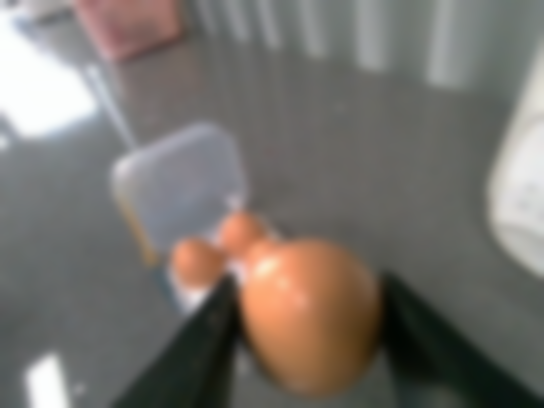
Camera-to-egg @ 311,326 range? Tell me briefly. The egg @ 311,326 sits 7.9 cm from the camera.
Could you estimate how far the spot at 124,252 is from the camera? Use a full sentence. From where the picture was taken, the spot at 124,252 is about 38.0 cm away.
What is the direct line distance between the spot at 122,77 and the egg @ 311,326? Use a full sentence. The straight-line distance between the spot at 122,77 and the egg @ 311,326 is 98.0 cm.
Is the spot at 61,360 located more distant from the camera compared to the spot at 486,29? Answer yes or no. No.
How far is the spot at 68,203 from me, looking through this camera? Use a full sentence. In camera coordinates, the spot at 68,203 has a depth of 47.6 cm.
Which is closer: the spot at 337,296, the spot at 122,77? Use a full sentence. Of the spot at 337,296 and the spot at 122,77, the lower depth value goes to the spot at 337,296.
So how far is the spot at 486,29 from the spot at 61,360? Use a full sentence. The segment joining the spot at 486,29 and the spot at 61,360 has a length of 60.7 cm.
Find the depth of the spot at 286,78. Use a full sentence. The z-distance from the camera to the spot at 286,78 is 66.2 cm.
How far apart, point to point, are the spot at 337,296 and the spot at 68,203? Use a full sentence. A straight line from the spot at 337,296 to the spot at 68,203 would be 50.1 cm long.
